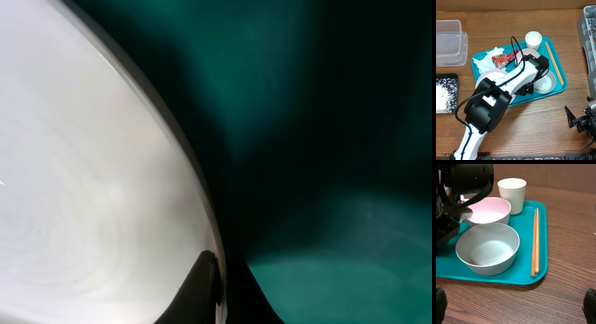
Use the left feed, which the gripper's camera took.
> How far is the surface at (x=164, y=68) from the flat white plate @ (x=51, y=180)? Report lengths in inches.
2.7in
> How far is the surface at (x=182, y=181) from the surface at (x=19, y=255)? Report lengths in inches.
4.0in
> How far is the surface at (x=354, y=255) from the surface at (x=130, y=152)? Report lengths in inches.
3.0in
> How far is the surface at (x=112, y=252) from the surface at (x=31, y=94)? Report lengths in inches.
2.7in
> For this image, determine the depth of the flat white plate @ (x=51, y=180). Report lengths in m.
0.114m
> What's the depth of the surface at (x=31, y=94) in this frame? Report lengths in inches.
3.8in
